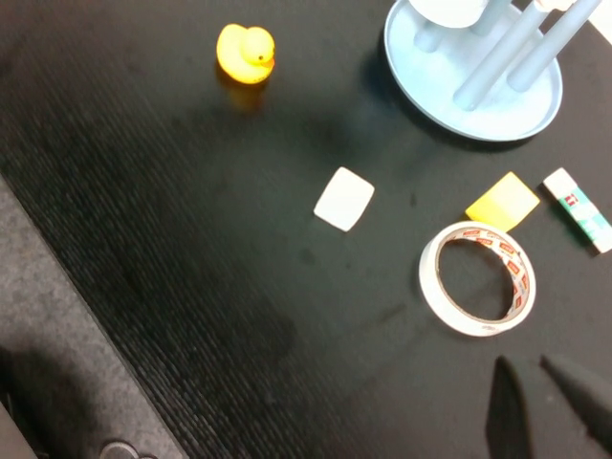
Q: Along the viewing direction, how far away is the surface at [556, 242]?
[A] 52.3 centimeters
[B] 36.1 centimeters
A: A
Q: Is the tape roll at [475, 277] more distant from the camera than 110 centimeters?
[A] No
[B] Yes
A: A
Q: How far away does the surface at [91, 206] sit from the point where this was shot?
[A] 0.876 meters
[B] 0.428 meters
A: B
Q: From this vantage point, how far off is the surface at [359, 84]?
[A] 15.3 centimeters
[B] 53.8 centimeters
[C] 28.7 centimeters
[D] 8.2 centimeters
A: B
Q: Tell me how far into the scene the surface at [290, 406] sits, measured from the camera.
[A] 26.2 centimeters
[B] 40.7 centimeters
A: B
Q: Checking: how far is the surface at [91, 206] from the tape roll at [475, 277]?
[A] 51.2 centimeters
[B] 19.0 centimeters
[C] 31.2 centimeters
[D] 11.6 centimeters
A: C
